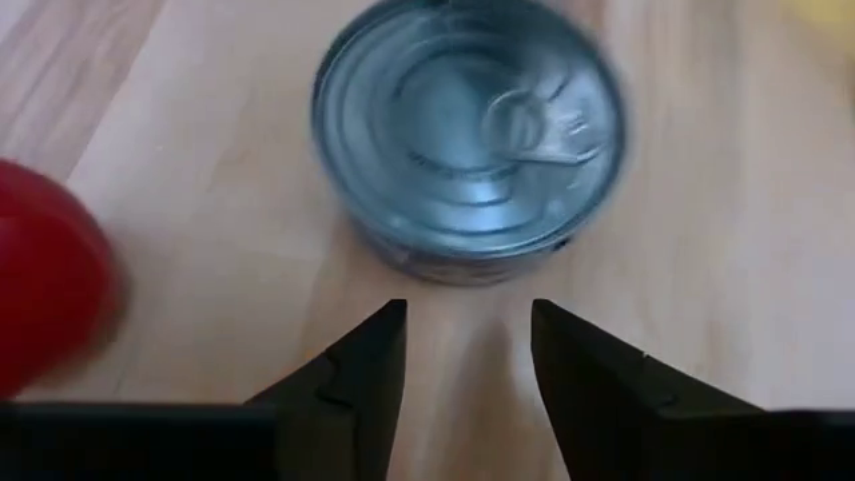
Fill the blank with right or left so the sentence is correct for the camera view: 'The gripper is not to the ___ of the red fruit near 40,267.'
Left.

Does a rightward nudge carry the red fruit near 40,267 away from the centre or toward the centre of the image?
Toward the centre.

